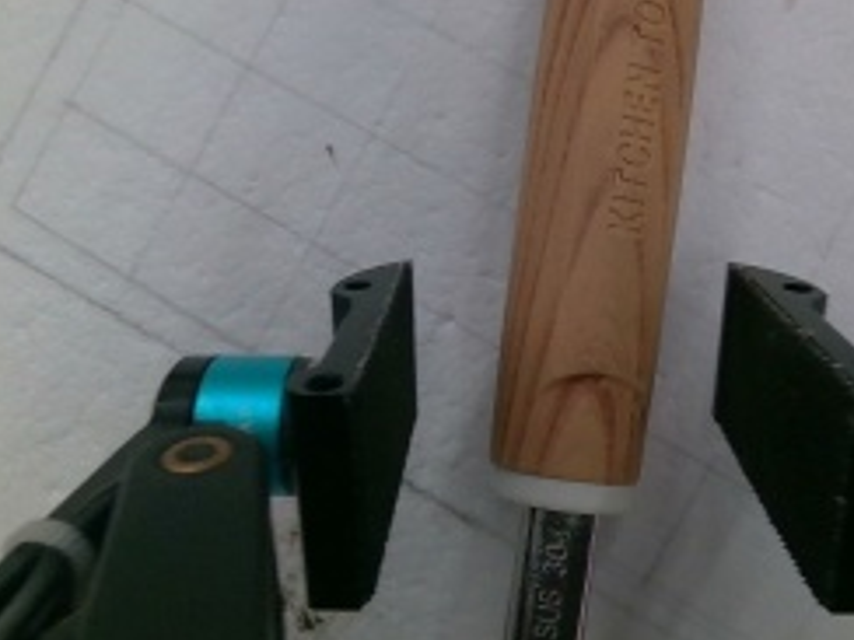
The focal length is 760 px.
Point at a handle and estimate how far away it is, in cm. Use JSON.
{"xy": [614, 89], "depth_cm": 10.0}
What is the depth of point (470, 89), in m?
0.120
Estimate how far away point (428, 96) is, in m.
0.120
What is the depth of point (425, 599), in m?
0.117
